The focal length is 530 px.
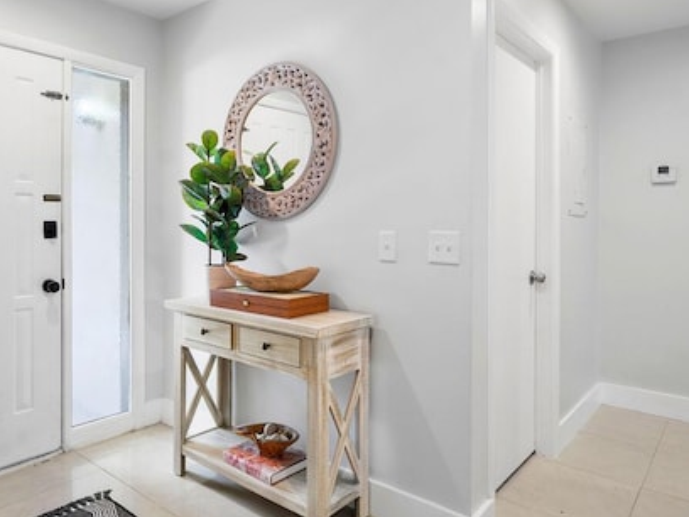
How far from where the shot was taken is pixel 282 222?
2599 millimetres

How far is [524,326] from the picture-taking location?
9.18ft

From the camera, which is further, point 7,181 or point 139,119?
point 139,119

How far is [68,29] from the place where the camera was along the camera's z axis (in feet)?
8.88

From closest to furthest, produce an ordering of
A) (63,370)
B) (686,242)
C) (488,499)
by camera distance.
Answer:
(488,499) → (63,370) → (686,242)

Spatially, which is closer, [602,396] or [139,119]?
[139,119]

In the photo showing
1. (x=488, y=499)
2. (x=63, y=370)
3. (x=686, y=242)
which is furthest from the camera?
(x=686, y=242)

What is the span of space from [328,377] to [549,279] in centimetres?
145

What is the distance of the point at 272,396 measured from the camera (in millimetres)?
2679

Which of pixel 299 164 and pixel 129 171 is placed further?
pixel 129 171

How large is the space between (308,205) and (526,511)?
5.35 ft

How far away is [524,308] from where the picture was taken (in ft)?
9.15

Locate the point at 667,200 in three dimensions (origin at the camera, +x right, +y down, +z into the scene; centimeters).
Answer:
(204, -38, 348)

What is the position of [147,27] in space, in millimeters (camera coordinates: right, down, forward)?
(-1189, -1391, 3091)

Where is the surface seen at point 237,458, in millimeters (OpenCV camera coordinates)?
(-472, 870, 2349)

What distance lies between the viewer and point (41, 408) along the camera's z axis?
2698 mm

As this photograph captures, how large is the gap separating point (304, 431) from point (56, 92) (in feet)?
6.98

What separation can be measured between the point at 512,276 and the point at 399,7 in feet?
4.44

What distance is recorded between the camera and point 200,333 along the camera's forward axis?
97.4 inches

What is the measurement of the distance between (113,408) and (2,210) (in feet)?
4.22

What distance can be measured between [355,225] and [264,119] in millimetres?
773

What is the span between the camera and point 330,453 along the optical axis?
7.79ft

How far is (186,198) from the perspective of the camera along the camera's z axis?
8.53 feet
